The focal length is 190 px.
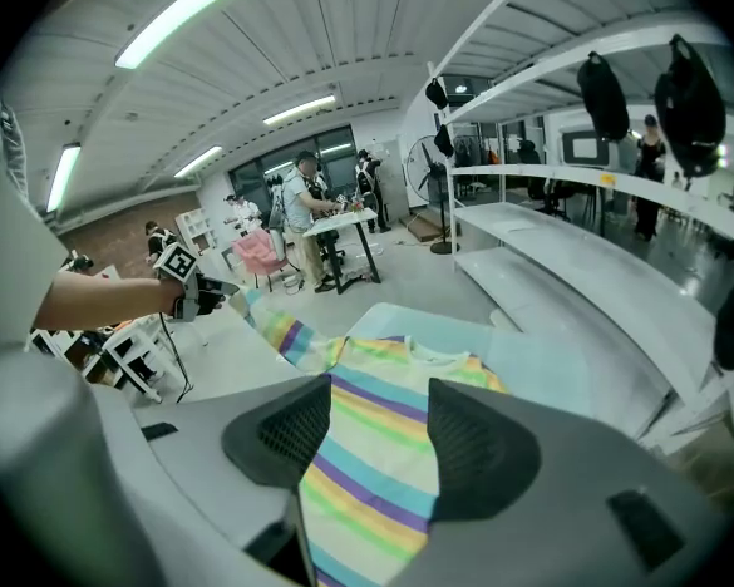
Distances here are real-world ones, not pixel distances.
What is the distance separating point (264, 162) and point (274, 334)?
5.46m

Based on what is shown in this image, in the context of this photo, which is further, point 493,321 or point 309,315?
point 309,315

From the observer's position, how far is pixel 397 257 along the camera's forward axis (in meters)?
2.56

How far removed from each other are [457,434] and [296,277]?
2941mm

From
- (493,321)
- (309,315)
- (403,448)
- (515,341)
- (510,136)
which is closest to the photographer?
(403,448)

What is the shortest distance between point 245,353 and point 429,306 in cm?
178.0

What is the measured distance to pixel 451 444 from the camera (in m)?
0.07

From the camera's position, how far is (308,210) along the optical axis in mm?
1889

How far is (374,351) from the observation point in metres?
0.46

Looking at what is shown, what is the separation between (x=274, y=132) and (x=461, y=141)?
4452mm

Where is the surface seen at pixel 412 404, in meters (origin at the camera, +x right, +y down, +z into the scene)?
(0.086, 0.219, 0.336)

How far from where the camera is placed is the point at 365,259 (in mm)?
2764

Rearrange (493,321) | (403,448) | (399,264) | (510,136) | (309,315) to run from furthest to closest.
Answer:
(510,136) → (399,264) → (309,315) → (493,321) → (403,448)

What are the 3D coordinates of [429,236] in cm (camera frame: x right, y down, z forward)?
(96.5, -88.4, 275.2)

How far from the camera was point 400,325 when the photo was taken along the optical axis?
53.6 cm

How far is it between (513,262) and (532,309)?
26.11 inches

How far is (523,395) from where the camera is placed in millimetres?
274

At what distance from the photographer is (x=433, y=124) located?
10.846 ft

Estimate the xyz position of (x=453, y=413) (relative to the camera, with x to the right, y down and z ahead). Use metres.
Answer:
(0.037, 0.053, 0.070)

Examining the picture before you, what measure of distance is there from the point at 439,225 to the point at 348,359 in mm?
2963

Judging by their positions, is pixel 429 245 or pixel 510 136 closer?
pixel 429 245

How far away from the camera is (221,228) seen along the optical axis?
14.408 feet

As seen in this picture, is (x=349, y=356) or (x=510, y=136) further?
(x=510, y=136)
